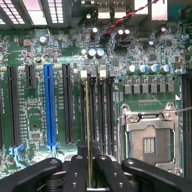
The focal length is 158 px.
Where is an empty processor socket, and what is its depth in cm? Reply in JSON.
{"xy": [148, 140], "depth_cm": 18.9}
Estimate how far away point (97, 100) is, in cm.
18.5
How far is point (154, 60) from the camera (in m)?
0.189
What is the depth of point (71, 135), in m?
0.183
